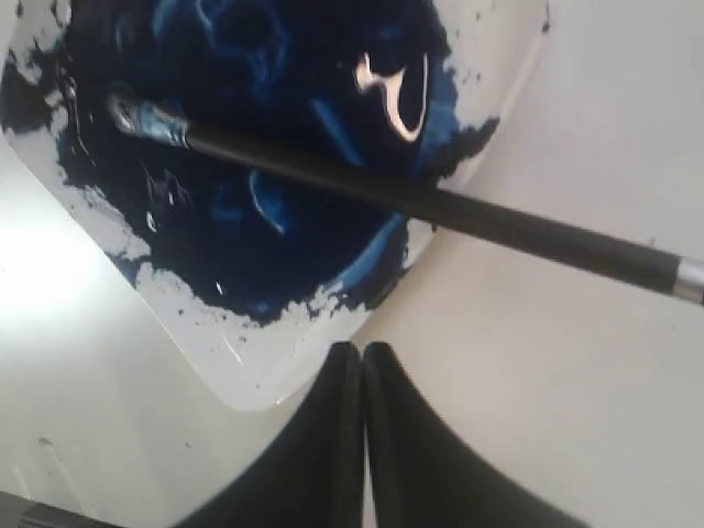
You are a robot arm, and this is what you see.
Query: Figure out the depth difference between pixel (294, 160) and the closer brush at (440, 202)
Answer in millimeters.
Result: Roughly 33 mm.
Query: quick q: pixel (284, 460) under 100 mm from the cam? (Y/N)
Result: Y.
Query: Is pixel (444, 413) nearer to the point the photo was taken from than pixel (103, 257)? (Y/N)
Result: Y.
